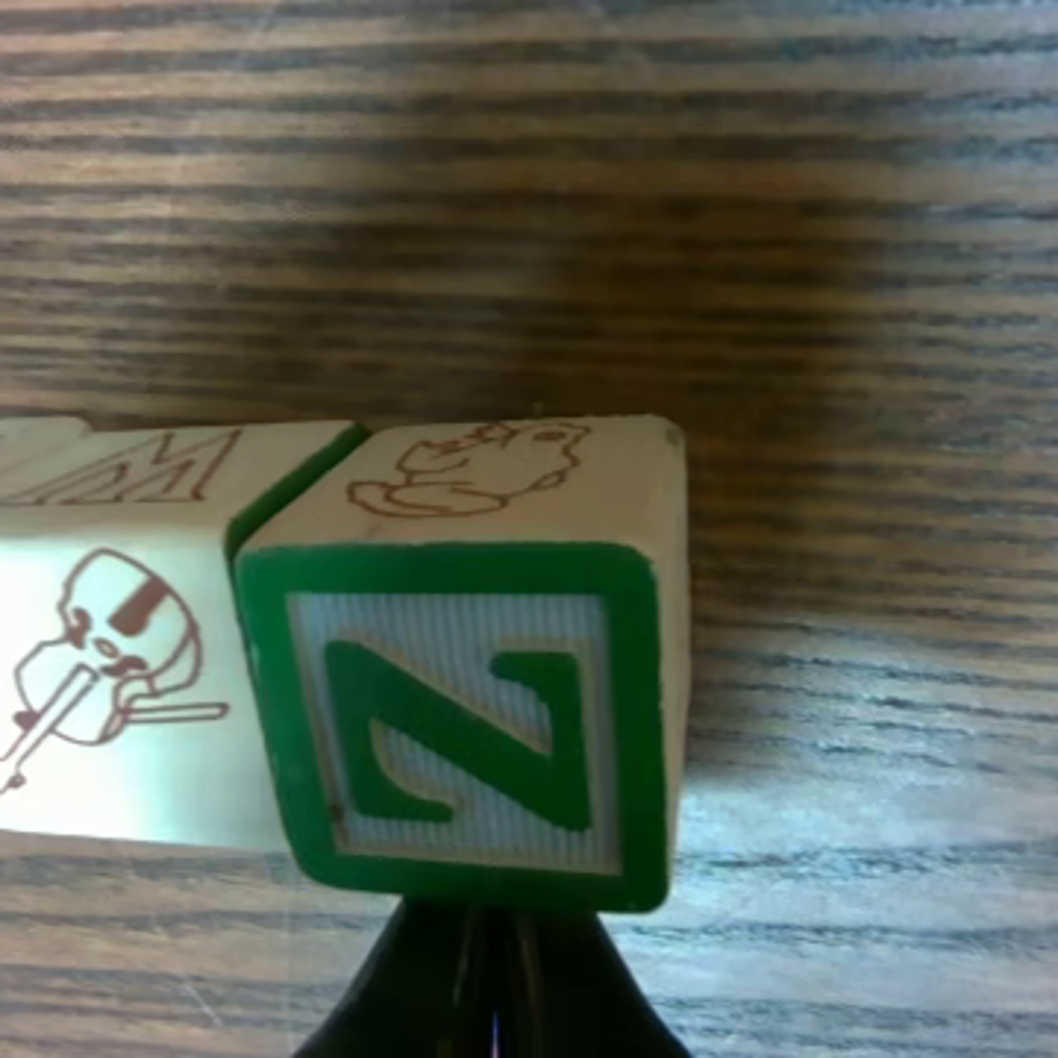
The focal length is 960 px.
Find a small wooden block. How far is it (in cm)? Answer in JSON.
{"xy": [462, 583], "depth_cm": 6.5}
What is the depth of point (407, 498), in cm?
7.3
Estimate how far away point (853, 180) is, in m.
0.077
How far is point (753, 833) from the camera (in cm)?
10.2
